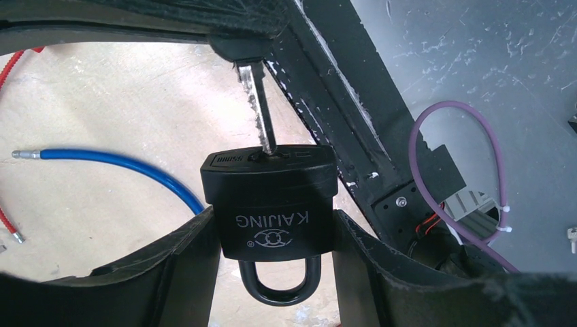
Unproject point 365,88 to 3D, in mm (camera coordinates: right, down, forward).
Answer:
(83, -89, 335)

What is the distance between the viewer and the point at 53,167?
340mm

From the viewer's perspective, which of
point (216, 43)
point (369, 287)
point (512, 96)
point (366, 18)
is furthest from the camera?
point (512, 96)

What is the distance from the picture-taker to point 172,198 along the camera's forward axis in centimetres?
35.8

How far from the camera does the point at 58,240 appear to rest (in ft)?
1.19

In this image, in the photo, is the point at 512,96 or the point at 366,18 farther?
the point at 512,96

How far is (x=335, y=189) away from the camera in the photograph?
0.12 m

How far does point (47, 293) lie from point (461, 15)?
0.41 m

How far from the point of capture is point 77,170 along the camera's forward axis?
34.3 centimetres

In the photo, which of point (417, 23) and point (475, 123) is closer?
point (417, 23)

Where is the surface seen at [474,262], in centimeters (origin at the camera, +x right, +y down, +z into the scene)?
(17.3, 9.2, 27.6)

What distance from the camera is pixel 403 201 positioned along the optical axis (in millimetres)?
372

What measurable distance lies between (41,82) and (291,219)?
35.7 centimetres

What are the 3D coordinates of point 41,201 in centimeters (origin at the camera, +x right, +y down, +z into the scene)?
(-30.3, 4.3, 34.9)

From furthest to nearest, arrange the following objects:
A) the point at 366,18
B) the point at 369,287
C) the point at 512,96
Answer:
the point at 512,96 → the point at 366,18 → the point at 369,287

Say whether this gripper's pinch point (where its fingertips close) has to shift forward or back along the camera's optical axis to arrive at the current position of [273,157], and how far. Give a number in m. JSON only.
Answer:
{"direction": "back", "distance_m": 0.024}

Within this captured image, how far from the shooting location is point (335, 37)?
0.32 m

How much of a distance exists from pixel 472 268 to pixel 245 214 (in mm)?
251

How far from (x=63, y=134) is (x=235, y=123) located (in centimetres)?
19.8

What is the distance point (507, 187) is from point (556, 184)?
68mm

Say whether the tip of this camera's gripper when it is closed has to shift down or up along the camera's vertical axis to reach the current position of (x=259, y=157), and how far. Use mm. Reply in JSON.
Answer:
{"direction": "up", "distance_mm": 28}

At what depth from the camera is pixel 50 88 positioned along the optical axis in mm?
321

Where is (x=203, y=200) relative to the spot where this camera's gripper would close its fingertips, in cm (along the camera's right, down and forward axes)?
(-10.3, 1.9, 21.5)

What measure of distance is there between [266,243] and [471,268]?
9.35 inches

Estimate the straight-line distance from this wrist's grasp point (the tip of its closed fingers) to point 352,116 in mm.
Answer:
228

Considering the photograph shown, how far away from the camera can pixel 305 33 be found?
1.054ft
